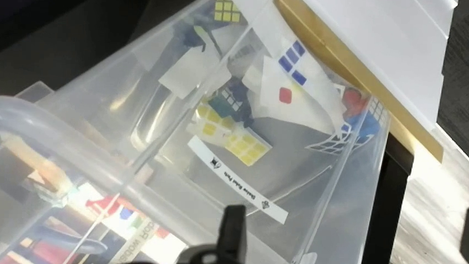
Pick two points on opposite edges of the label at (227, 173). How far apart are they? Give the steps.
Actual span ≈ 9.3 cm
Edges: (189, 141), (284, 222)
Span in the image = √((284 - 189)² + (222 - 141)²) = 125 px
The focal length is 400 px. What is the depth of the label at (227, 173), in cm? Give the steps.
Distance = focal length × actual span / span in the image = 400 × 9.3 / 125 = 29.8 cm
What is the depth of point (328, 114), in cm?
41.9
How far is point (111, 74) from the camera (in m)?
0.269
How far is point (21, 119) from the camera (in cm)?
20.3
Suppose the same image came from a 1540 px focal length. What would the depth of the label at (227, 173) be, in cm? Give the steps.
Distance = focal length × actual span / span in the image = 1540 × 9.3 / 125 = 114.6 cm
